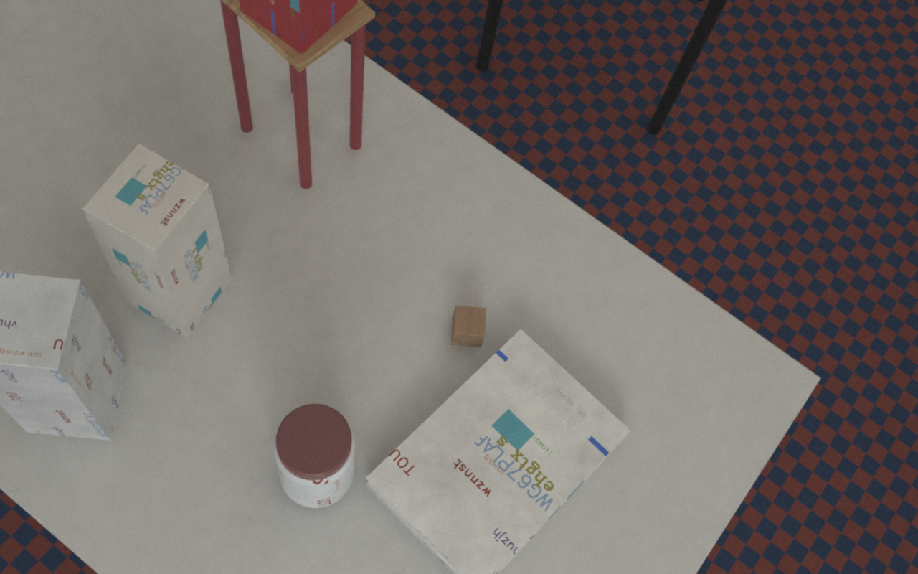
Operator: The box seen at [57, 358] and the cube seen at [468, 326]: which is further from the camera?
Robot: cube
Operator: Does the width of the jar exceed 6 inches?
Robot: No.
